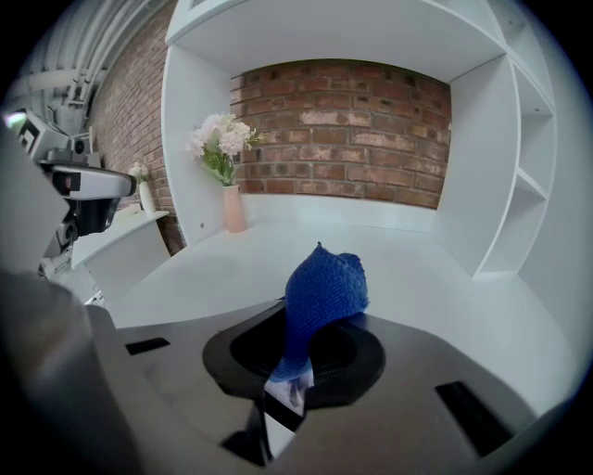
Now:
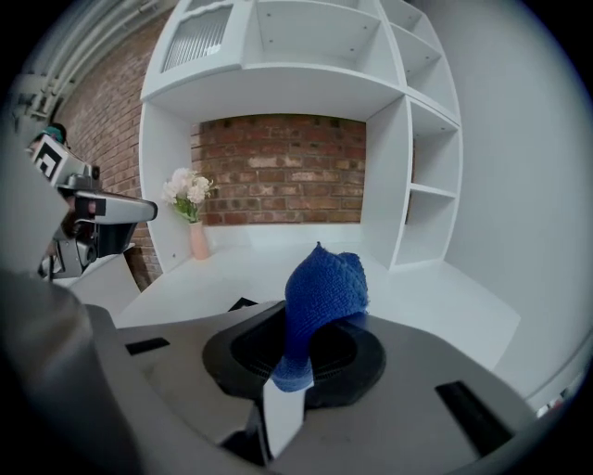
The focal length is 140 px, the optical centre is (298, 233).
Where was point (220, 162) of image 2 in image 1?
[264, 119]
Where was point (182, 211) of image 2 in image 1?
[213, 168]
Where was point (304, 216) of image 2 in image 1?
[366, 191]
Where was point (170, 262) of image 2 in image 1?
[196, 233]
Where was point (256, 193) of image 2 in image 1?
[308, 156]
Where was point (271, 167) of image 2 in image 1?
[329, 124]
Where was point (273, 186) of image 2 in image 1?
[331, 149]
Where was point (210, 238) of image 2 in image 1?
[248, 208]
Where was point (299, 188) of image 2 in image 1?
[364, 154]
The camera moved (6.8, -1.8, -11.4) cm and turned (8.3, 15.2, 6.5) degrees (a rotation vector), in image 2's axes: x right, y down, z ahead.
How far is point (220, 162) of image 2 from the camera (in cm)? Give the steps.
Same point in image 1: (264, 119)
Lens distortion: too large to triangulate
Depth ≈ 52.4 cm
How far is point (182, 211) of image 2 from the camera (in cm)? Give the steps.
Same point in image 1: (213, 168)
Lens distortion: too large to triangulate
Depth ≈ 33.5 cm
